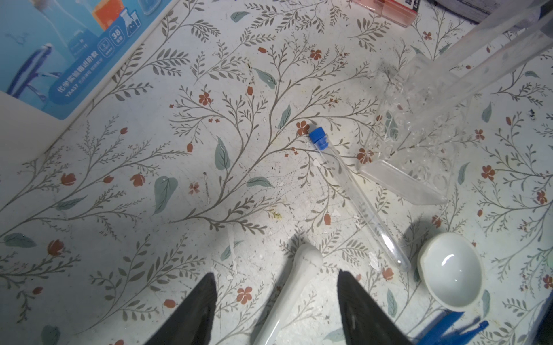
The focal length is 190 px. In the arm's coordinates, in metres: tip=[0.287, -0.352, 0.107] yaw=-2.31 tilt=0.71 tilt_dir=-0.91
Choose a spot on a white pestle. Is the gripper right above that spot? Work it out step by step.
White pestle: pixel (308, 259)
Going straight down, the gripper lands at: (260, 254)
Error right in the image ≈ 0.040 m
Error up in the image ≈ -0.002 m
Image right, in the arm's axes = (cos(yaw), sin(yaw)) = (cos(-2.31), sin(-2.31)) = (-0.674, -0.739)
Image up, in the arm's axes = (-sin(yaw), cos(yaw)) = (0.739, -0.674)
Move = error right · image right + error up · image up = 0.040 · (-0.674, -0.739) + (-0.002) · (0.739, -0.674) = (-0.028, -0.028) m
New position = tip + move = (0.287, -0.352) + (-0.028, -0.028) = (0.259, -0.380) m
Length of the move = √((-0.028)² + (-0.028)²) = 0.040 m
Lined up (within 0.02 m)? 0.040 ≥ 0.02, so no
